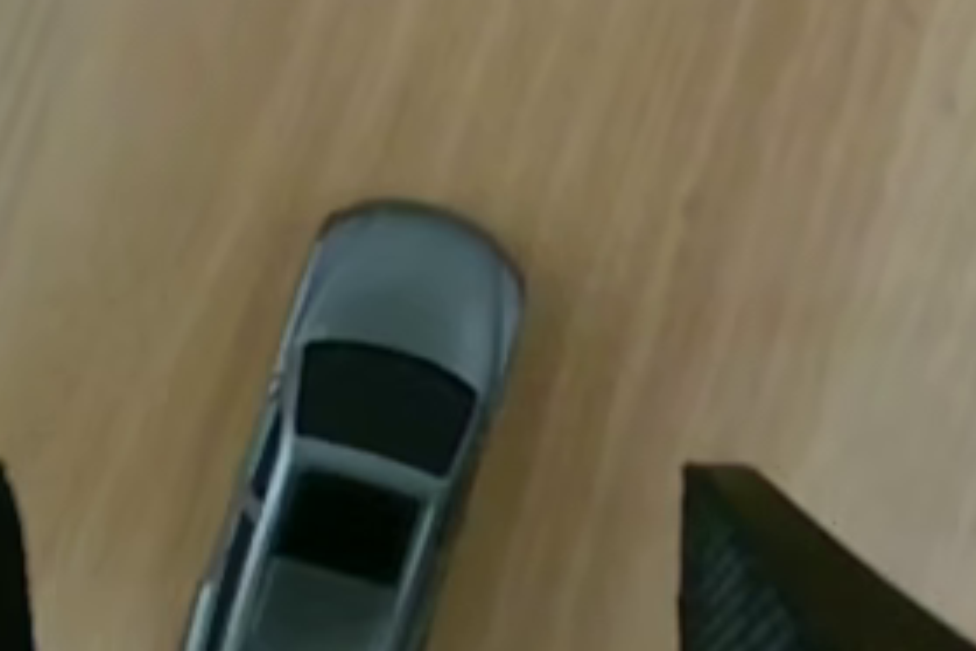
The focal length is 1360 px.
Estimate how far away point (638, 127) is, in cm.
17.9
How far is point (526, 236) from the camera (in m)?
0.18
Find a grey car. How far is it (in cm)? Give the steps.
Pixel: (313, 603)
Edges: (244, 462), (454, 528)
Apparent size = √((454 − 244)² + (528 − 462)²) = 220 px
True size ≈ 2.5 cm
Distance = focal length × true size ÷ apparent size = 1360 × 2.5 ÷ 220 = 15.5 cm
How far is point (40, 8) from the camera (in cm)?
17.5
